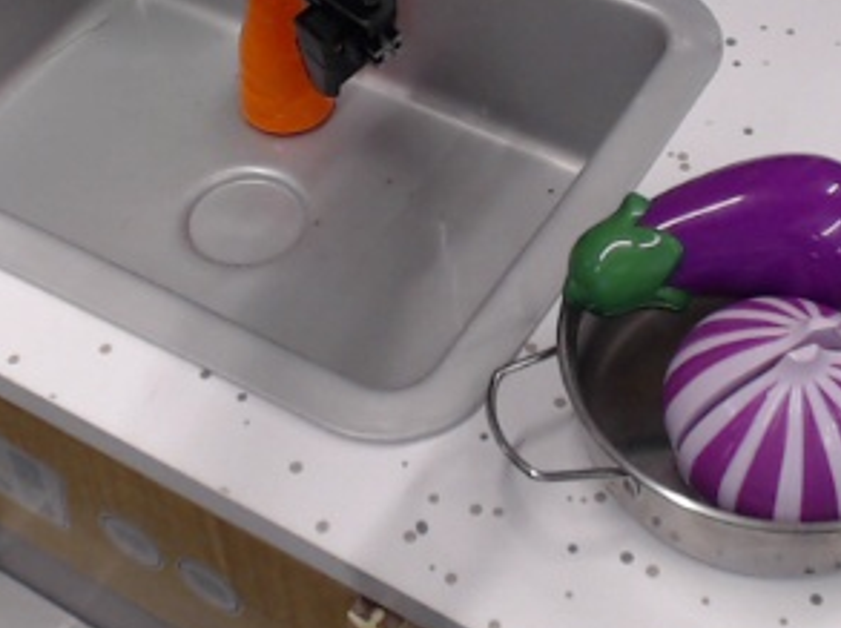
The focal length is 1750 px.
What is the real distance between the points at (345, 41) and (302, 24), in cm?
1.3
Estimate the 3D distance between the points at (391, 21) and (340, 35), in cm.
2.4
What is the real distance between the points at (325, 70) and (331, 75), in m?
0.004
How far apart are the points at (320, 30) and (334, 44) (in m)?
0.006
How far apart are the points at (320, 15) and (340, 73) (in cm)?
2.4
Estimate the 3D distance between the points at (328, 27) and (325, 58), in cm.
1.2
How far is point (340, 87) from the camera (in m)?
0.533
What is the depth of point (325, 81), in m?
0.531
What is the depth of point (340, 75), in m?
0.519
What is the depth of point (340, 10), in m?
0.496
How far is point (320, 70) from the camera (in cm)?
52.5
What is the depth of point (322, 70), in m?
0.521
